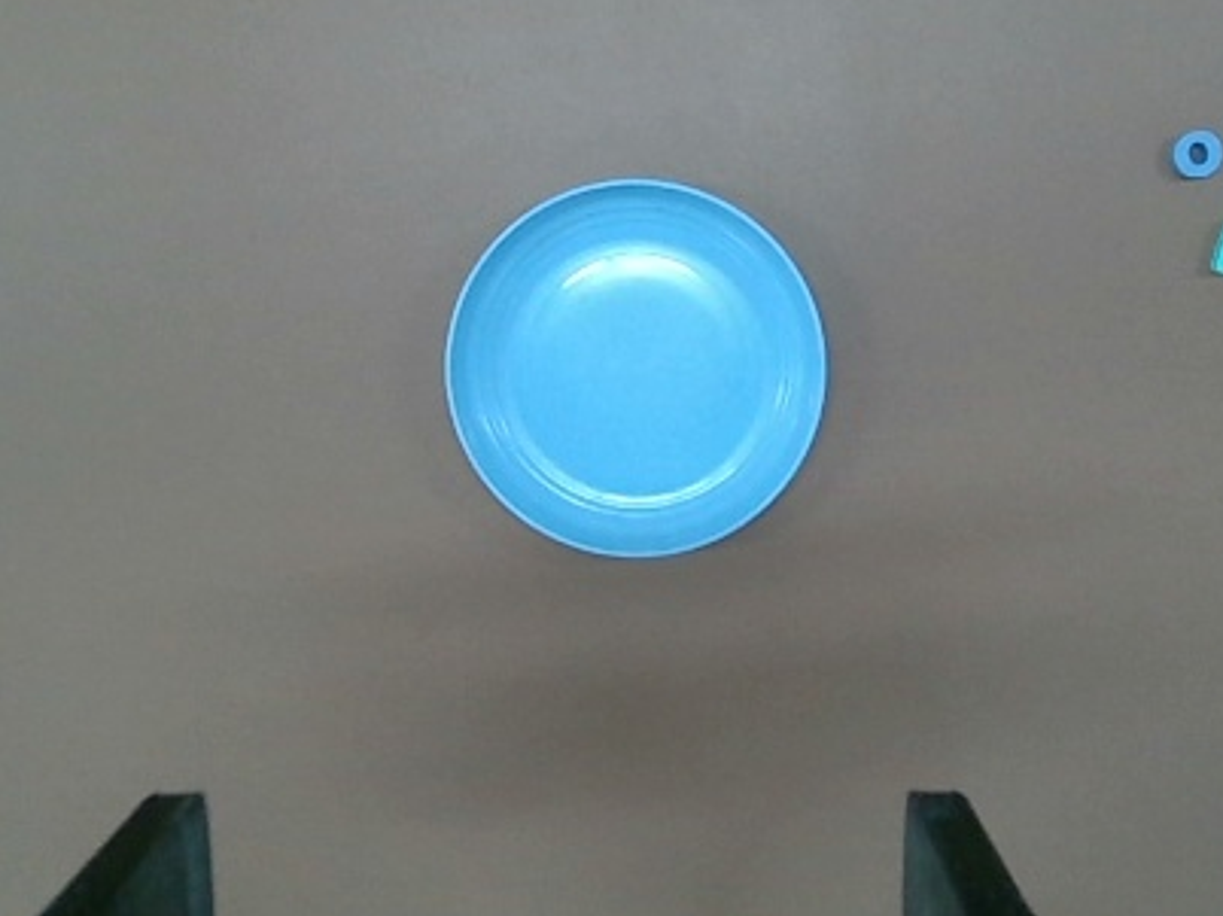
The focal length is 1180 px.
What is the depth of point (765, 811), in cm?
65.6
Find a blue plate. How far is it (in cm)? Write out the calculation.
Location: (637, 372)
Opposite edges: (503, 235), (768, 500)
Size in the image = √((768 - 503)² + (500 - 235)²) = 375 px
Actual size ≈ 19.6 cm
Distance = focal length · actual size / size in the image = 1180 · 19.6 / 375 = 61.7 cm
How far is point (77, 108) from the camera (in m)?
0.63
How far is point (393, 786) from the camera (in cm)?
66.3
